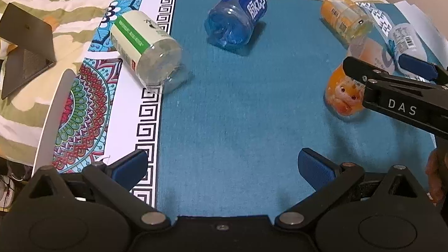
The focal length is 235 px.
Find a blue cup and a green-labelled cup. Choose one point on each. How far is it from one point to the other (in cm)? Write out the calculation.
Blue cup: pixel (238, 19), depth: about 27.3 cm
Green-labelled cup: pixel (146, 47), depth: about 23.5 cm
Difference across the image: about 10.9 cm
Depth difference = 27.3 - 23.5 = 3.8 cm
Distance = sqrt(difference across the image^2 + depth difference^2) = sqrt(10.9^2 + 3.8^2) = 11.5 cm
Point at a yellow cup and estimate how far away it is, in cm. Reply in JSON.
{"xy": [345, 19], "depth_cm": 31.0}
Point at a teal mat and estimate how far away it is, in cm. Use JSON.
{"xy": [227, 99], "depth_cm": 27.5}
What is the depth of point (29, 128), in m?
0.461
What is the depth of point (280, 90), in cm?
28.4
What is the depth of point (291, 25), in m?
0.355
